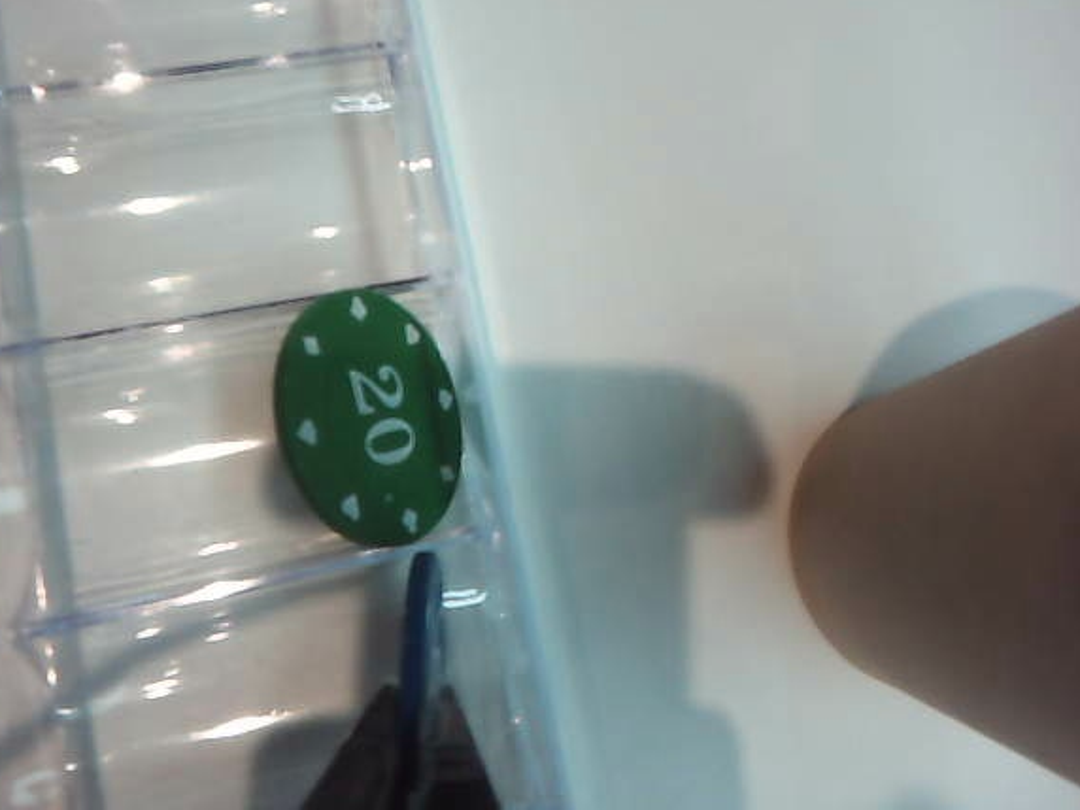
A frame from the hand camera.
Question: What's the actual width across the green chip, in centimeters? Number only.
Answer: 3

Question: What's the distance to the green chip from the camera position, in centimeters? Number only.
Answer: 13

